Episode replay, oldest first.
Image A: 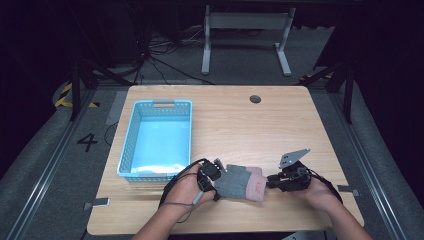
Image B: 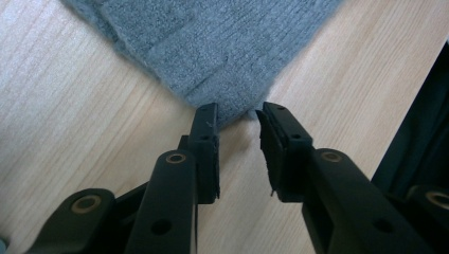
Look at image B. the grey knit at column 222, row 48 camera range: 0.108 m
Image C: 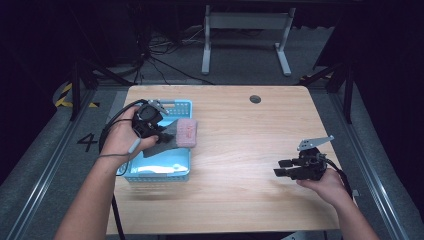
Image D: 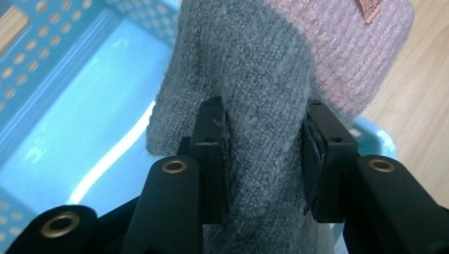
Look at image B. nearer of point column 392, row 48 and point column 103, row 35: Point column 103, row 35
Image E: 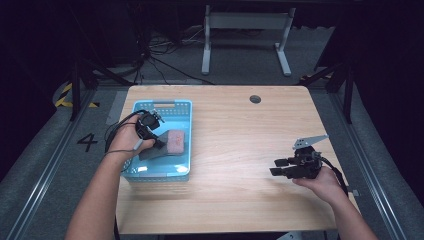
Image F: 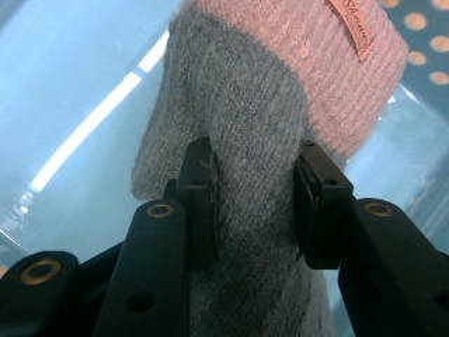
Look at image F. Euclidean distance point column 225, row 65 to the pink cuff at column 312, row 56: 0.027 m
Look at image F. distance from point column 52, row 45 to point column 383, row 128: 0.183 m
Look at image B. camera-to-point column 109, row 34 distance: 0.094 m
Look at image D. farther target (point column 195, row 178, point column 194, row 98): Point column 194, row 98
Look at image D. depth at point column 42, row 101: 0.287 m
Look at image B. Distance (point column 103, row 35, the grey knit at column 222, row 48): 0.051 m
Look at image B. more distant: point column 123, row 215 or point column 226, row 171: Point column 226, row 171
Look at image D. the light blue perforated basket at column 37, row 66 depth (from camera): 0.279 m
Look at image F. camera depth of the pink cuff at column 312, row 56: 0.094 m
